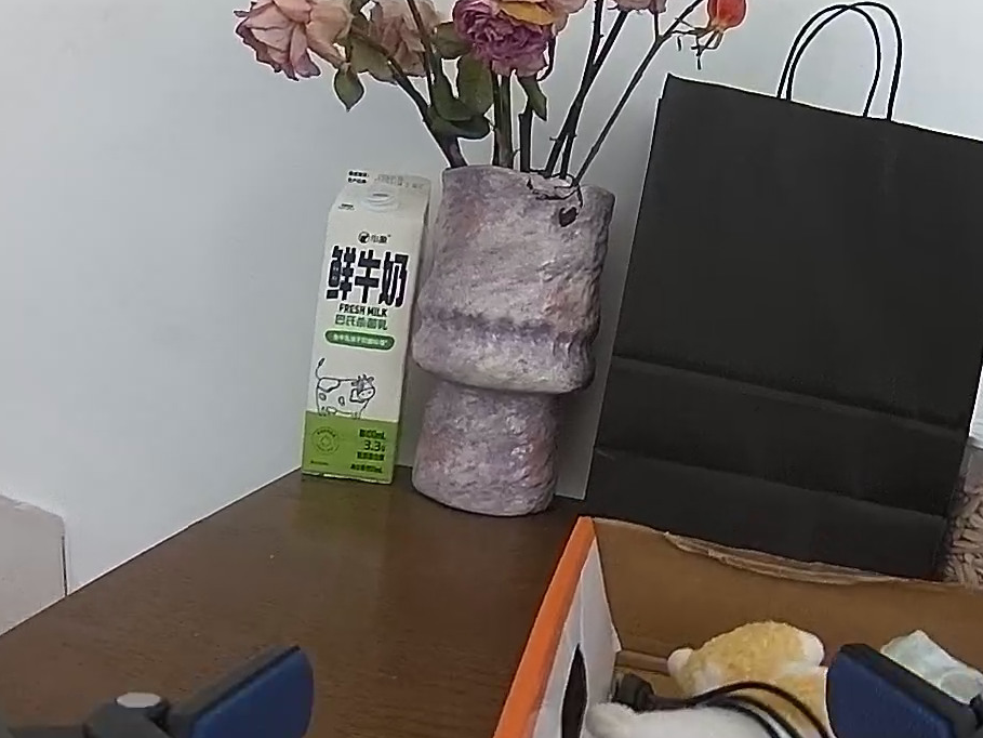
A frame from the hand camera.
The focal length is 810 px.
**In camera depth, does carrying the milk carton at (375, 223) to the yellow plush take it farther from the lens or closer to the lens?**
closer

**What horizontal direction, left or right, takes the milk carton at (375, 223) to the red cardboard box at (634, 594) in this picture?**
right

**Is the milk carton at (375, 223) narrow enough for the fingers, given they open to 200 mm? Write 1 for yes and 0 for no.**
1

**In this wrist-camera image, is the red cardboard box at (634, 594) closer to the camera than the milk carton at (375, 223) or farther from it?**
closer

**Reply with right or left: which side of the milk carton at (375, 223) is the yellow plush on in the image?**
right

